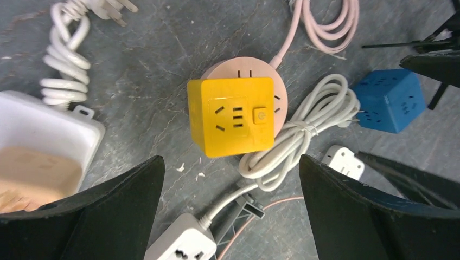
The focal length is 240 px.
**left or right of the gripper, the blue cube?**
right

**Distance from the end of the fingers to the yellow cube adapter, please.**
around 0.047 m

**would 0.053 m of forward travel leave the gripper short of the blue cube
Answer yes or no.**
yes

